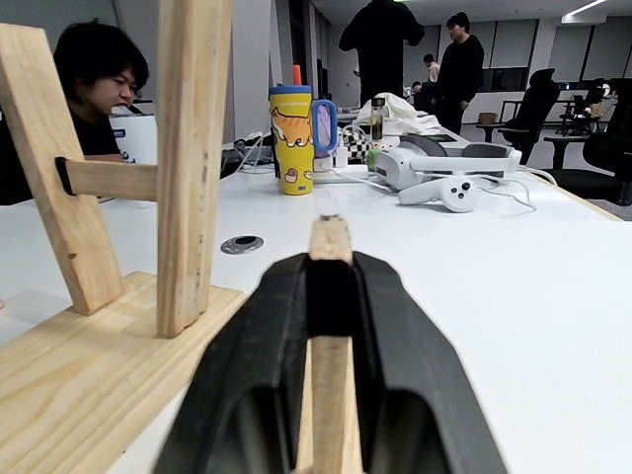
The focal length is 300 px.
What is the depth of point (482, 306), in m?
0.25
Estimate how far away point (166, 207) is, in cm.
18.1
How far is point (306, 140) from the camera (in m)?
0.56
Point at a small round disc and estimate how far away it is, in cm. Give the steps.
Position in the image: (241, 245)
Endpoints: (220, 247), (263, 242)
Size in the image = √((263 − 220)² + (247 − 242)²) = 43 px
Actual size ≈ 5.2 cm
Distance = focal length × actual size / size in the image = 300 × 5.2 / 43 = 36.3 cm
